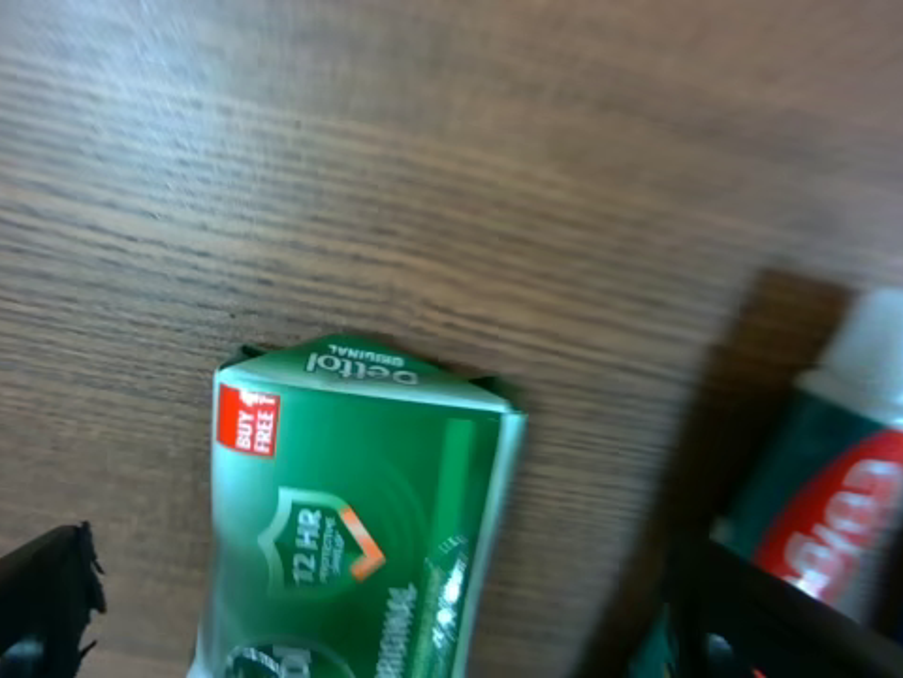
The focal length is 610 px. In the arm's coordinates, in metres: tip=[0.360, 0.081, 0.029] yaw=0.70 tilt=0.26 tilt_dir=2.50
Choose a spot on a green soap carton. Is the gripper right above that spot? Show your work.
Green soap carton: at (348, 528)
Going straight down, the gripper lands at: (379, 514)
Offset right in the image ≈ -0.006 m
Offset up in the image ≈ -0.002 m
Image right, in the arm's axes = (cos(yaw), sin(yaw)) = (cos(0.70), sin(0.70)) = (0.765, 0.644)
Image up, in the arm's axes = (-sin(yaw), cos(yaw)) = (-0.644, 0.765)
Move = offset right × image right + offset up × image up = -0.006 × (0.765, 0.644) + (-0.002) × (-0.644, 0.765) = (-0.003, -0.005) m
New position = tip + move = (0.360, 0.081) + (-0.003, -0.005) = (0.357, 0.076) m
Distance to move = √((-0.003)² + (-0.005)²) = 0.006 m
Lined up (within 0.02 m)? 0.006 < 0.02, so yes
